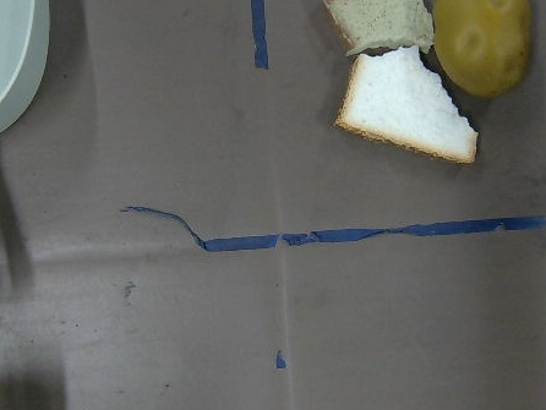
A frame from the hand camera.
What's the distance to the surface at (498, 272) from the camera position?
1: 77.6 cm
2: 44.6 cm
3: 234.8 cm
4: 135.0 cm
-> 2: 44.6 cm
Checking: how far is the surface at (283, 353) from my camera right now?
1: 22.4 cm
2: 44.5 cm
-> 2: 44.5 cm
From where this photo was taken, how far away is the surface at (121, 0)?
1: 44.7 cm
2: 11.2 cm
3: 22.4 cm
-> 1: 44.7 cm
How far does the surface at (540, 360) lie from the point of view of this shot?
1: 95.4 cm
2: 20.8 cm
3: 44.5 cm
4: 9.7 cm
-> 3: 44.5 cm
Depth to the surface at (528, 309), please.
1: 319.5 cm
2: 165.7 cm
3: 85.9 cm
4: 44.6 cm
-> 4: 44.6 cm
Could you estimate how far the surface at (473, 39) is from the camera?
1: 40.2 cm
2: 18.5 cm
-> 1: 40.2 cm
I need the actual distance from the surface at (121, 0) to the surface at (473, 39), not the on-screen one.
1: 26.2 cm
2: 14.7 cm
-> 1: 26.2 cm
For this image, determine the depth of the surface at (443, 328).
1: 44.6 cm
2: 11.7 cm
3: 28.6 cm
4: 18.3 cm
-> 1: 44.6 cm
